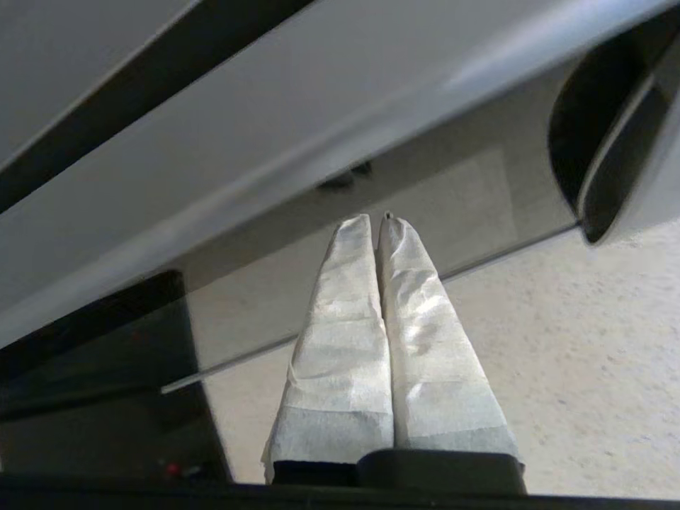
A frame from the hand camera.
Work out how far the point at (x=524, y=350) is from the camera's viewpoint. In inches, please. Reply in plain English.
The camera sees the point at (x=524, y=350) at a depth of 13in.
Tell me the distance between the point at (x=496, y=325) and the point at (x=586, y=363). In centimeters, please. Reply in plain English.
The distance separating the point at (x=496, y=325) and the point at (x=586, y=363) is roughly 6cm.
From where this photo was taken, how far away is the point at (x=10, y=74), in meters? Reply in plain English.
The z-distance from the camera to the point at (x=10, y=74) is 0.12m.
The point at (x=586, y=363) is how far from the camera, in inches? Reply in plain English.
From where the picture was taken, the point at (x=586, y=363) is about 12in away.
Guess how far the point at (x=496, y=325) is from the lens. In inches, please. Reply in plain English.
The camera sees the point at (x=496, y=325) at a depth of 13in.
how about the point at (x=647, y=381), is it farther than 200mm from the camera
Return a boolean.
true
